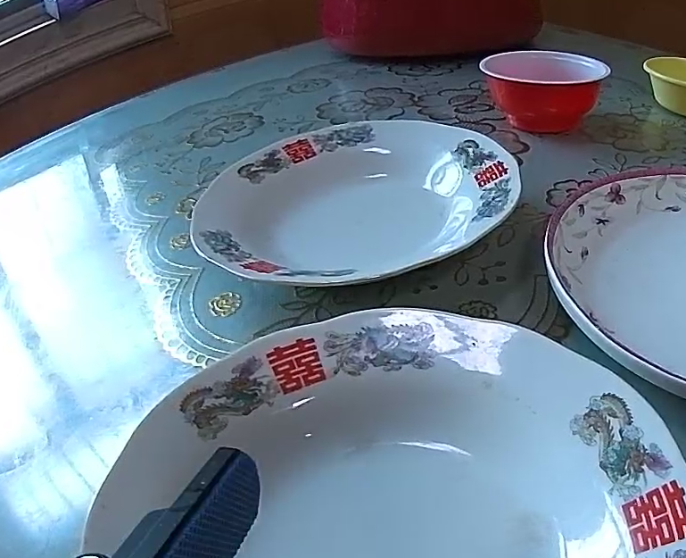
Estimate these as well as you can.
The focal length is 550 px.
[request] 30cm: is pixel (561, 387) farther than that from the camera?
[reply] nope
[request] In this image, which is closer: pixel (272, 499) or pixel (92, 402)?
[reply] pixel (272, 499)
[request] Could you tell me how far apart pixel (154, 440) and pixel (391, 375) really are? Answer in centimeters.
[reply] 9.7cm
[request] How big is the depth gap between pixel (210, 25) and pixel (531, 36)? Answer in centimeters.
[reply] 63.1cm
[request] Between pixel (272, 499) and pixel (561, 387), what's the distance? Answer in centimeters.
[reply] 11.7cm
[request] From this vantage point, how far off is pixel (154, 440)? Answer in centimeters.
[reply] 19.5cm
